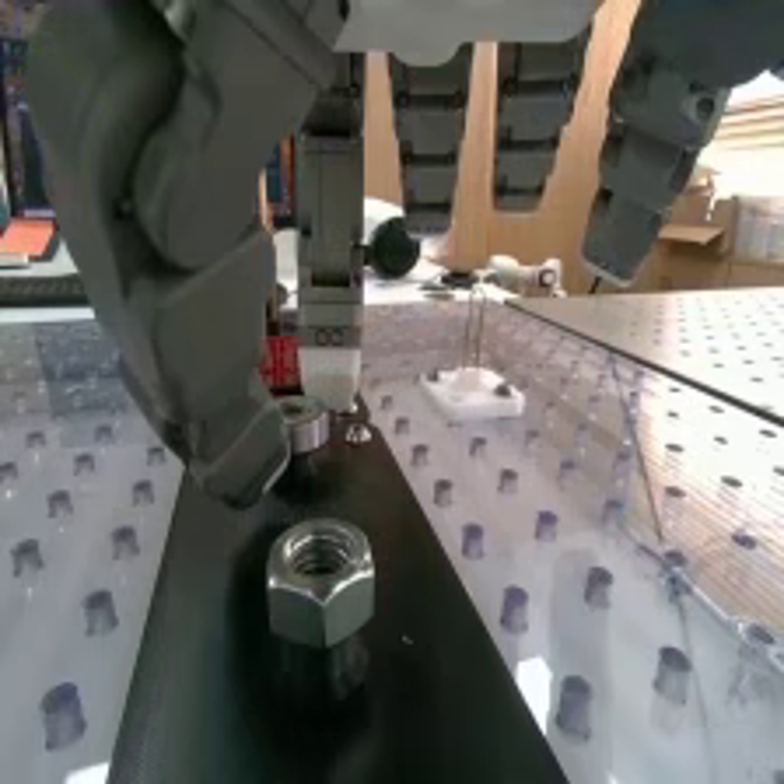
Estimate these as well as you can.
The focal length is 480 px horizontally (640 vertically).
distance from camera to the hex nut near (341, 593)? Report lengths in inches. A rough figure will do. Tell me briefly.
Around 3 in.
